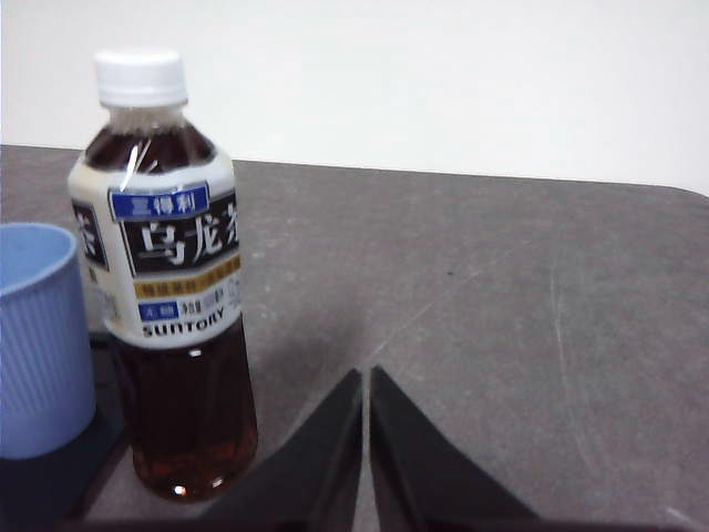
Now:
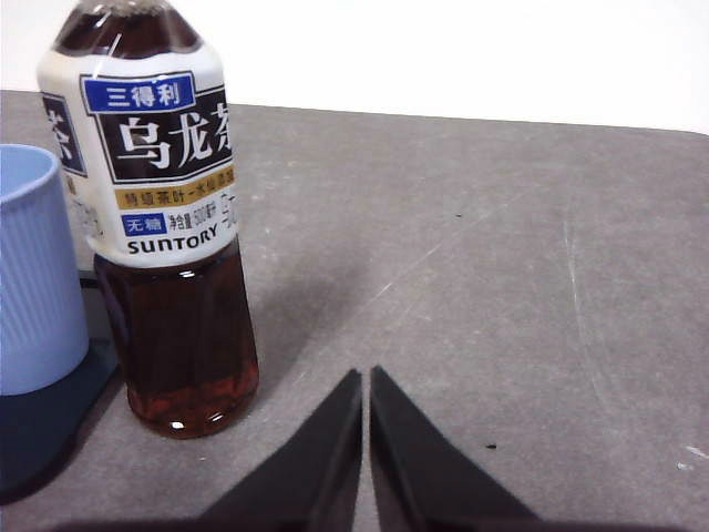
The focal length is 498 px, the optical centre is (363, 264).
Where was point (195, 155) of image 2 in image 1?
[207, 250]
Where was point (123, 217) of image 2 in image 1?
[140, 306]
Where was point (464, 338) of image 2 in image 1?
[455, 399]
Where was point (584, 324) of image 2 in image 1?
[569, 384]
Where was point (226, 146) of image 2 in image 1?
[234, 239]
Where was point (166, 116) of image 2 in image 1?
[183, 221]
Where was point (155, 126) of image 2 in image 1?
[173, 229]
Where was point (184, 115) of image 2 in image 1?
[199, 218]
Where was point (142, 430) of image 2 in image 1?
[146, 493]
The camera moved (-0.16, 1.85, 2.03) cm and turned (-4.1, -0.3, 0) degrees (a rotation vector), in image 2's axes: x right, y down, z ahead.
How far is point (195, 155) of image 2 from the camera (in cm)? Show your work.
In image 1: (207, 250)
Lens distortion: small
With the camera's turn undone = (207, 250) rotated by (4.1, 0.3, 0) degrees = (209, 214)
Shift in y = 214 − 155 = 59 px
Pixels from centre = 214 − 264 = -50 px
Depth = (focal length × move down − pixels from centre × move ahead) ÷ shift = (498 × 1.85 − (-50) × 2.03) ÷ 59 = (921.3 − (-101.5)) ÷ 59 = 1022.8 ÷ 59 = 17.3 cm
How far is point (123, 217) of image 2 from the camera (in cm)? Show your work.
In image 1: (140, 306)
Lens distortion: small
With the camera's turn undone = (140, 306) rotated by (4.1, 0.3, 0) degrees = (144, 270)
Shift in y = 270 − 217 = 53 px
Pixels from centre = 270 − 264 = 6 px
Depth = (focal length × move down − pixels from centre × move ahead) ÷ shift = (498 × 1.85 − 6 × 2.03) ÷ 53 = (921.3 − 12.18) ÷ 53 = 909.12 ÷ 53 = 17.2 cm
